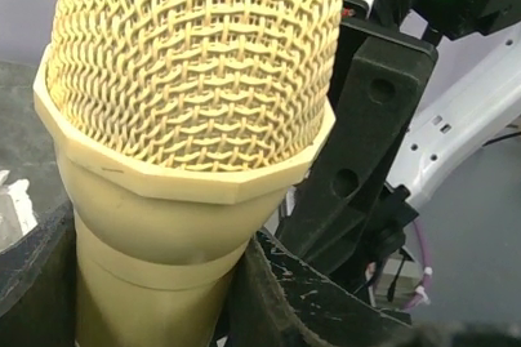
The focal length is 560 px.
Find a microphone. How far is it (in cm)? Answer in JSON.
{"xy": [186, 70], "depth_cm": 7.2}
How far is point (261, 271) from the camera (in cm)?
10.0
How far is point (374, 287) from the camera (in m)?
0.570
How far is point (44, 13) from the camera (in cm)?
73.5
